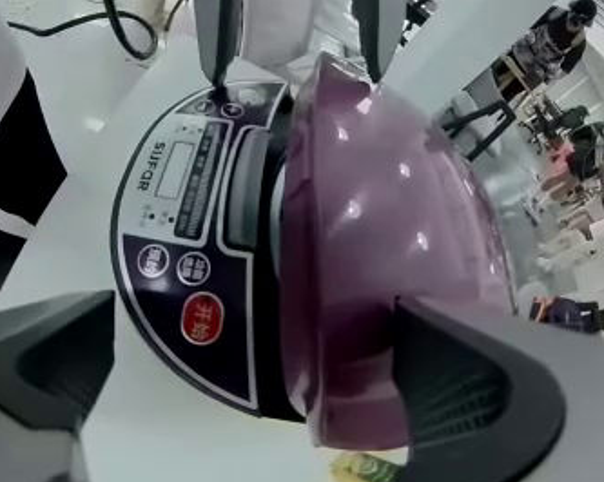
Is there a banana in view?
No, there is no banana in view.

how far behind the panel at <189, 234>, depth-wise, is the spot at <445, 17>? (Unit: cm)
67.7 cm

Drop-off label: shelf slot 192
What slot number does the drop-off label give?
The label gives slot number 192.

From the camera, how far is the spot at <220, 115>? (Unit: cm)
15.8 cm

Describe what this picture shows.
A robot or hand-held gripper's wide-angle view shows a SUPOR kitchen appliance with a dark control panel and a shiny purple top on a white surface, with a cluttered room behind it.

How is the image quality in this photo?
The room is brightly lit, but the picture is a bit soft and has wide-angle distortion.

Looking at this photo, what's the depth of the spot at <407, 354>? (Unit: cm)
8.4 cm

